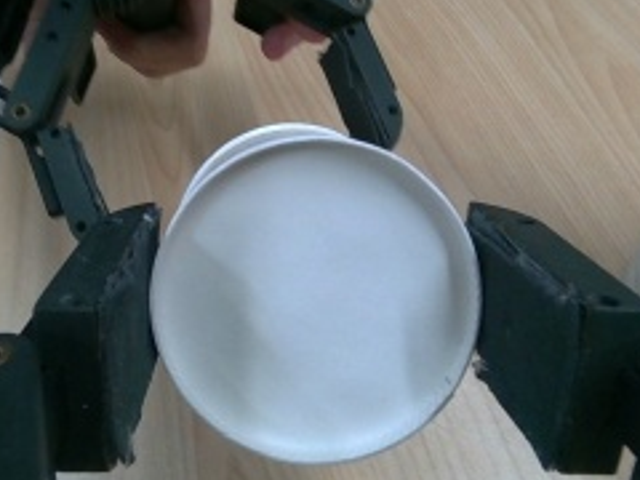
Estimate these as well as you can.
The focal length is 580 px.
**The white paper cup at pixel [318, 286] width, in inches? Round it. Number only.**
2

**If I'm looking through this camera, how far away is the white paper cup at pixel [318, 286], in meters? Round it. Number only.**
0.09

